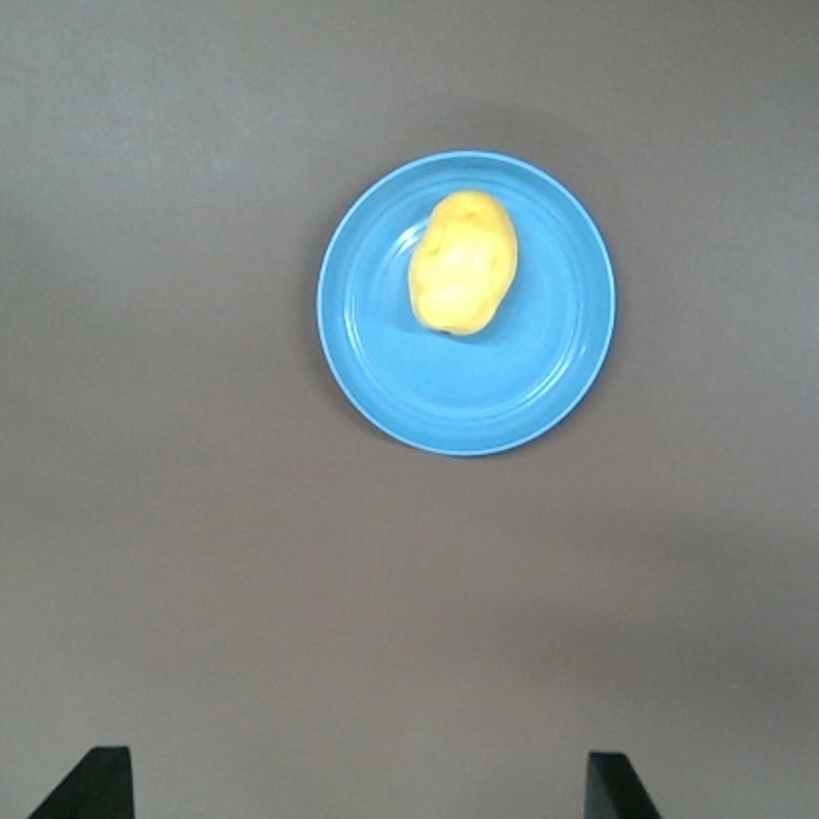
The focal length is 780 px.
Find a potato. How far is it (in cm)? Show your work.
Pixel: (463, 264)
Endpoints: (433, 330), (494, 200)
Apparent size = √((494 - 433)² + (330 - 200)²) = 144 px
Real size ≈ 8.9 cm
Depth = focal length × real size / apparent size = 780 × 8.9 / 144 = 48.2 cm
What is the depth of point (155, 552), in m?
0.596
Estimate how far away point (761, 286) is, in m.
0.533
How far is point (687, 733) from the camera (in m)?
0.614
